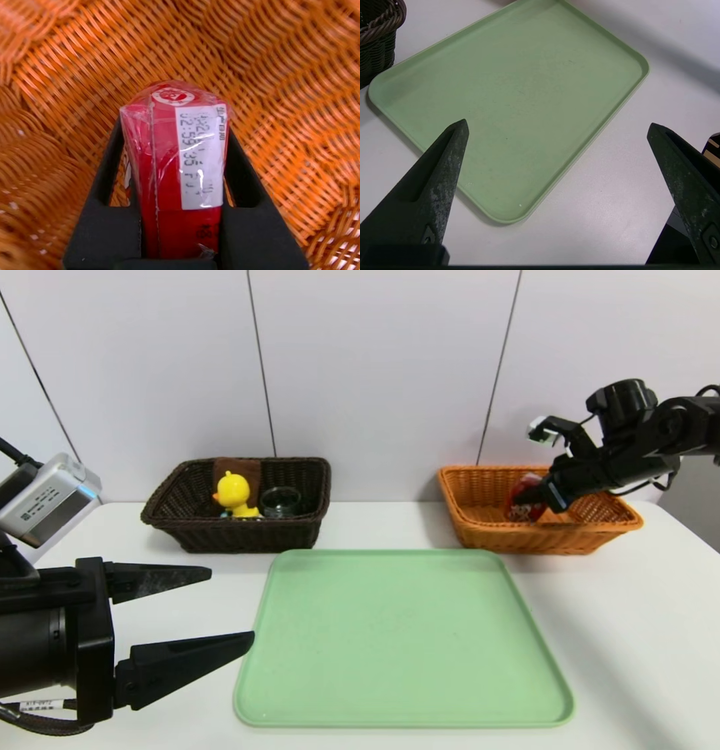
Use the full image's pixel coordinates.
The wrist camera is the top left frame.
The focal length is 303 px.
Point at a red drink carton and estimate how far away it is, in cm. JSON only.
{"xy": [175, 165], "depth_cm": 7.0}
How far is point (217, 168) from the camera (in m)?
0.07
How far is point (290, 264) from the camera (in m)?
0.06
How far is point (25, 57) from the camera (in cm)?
19.6
